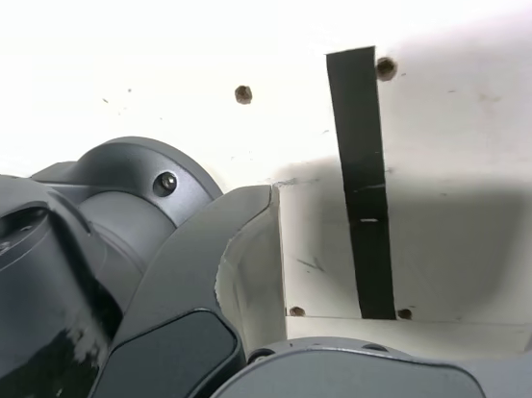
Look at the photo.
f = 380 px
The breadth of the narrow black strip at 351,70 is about 0.019 m.
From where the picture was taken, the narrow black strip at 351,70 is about 0.158 m away.
